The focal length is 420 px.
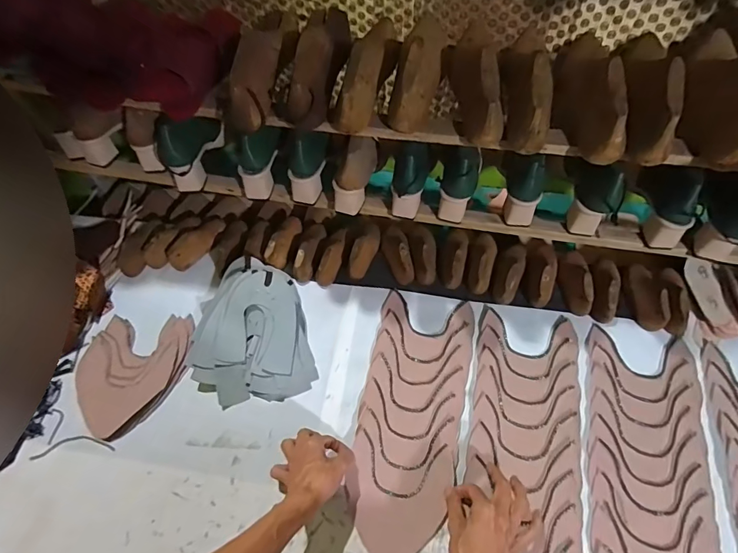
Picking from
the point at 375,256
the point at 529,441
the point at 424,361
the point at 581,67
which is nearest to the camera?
the point at 581,67

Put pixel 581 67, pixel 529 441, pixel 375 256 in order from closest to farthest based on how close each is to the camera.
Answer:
1. pixel 581 67
2. pixel 529 441
3. pixel 375 256

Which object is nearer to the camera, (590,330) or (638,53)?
(638,53)

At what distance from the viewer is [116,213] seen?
98.2cm

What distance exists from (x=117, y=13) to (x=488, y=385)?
34.52 inches

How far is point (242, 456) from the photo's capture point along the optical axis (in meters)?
0.67

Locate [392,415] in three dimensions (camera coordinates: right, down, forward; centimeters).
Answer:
(3.8, 22.9, 69.0)

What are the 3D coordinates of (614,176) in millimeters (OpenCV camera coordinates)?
(376, -153, 642)

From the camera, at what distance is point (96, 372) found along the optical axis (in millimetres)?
738

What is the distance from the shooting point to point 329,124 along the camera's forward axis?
62.7 cm

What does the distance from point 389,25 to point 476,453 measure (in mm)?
705

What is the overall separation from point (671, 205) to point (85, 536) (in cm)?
101.6

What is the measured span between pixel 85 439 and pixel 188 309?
267 mm

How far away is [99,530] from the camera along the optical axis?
622 millimetres

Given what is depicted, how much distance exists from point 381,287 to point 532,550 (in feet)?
1.55

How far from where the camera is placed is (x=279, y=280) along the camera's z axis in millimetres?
735

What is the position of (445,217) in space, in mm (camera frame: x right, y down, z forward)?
(139, -107, 758)

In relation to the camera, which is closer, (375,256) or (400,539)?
(400,539)

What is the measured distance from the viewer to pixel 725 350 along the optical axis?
2.353ft

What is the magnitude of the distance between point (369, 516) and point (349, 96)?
1.958 feet

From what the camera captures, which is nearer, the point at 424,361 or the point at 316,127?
the point at 316,127

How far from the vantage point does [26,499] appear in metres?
0.65

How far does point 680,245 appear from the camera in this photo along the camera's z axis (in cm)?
70.7
